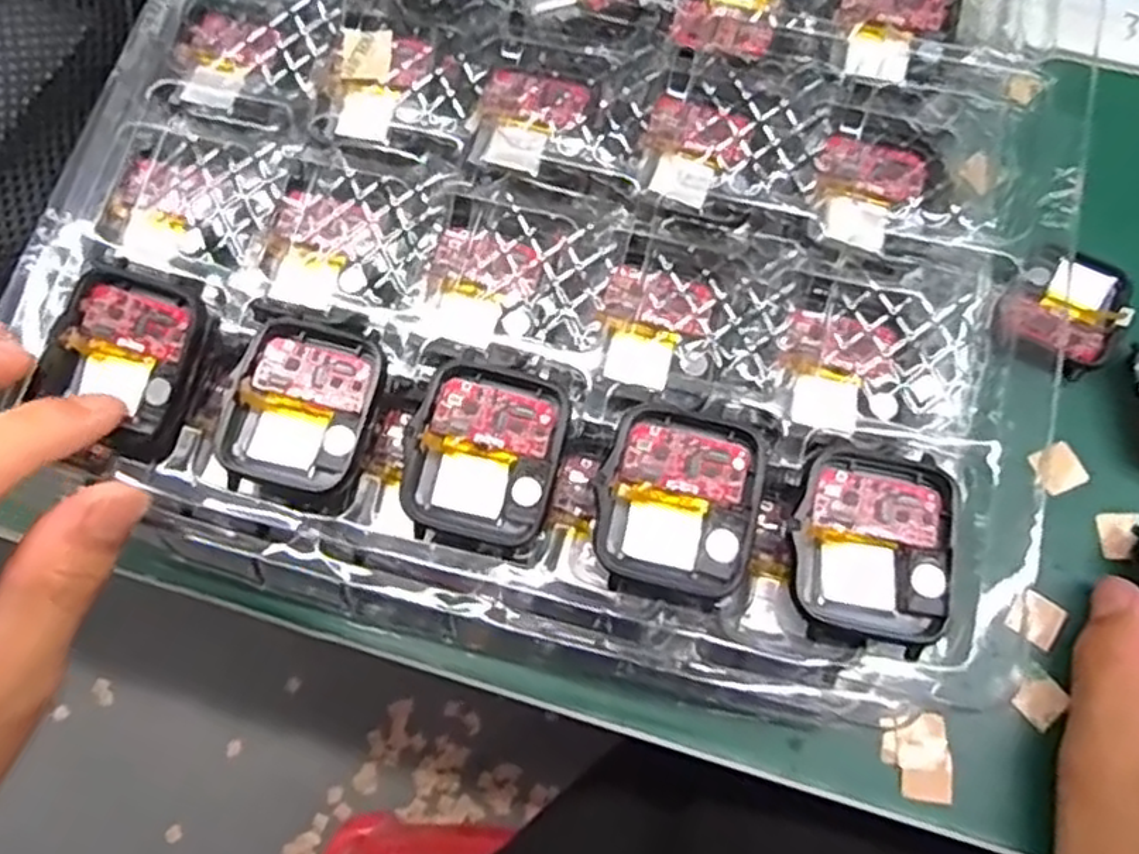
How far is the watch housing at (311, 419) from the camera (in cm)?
22.3
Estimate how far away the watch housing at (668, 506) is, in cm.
21.2
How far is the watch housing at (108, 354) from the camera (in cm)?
22.8
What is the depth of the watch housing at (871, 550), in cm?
20.3
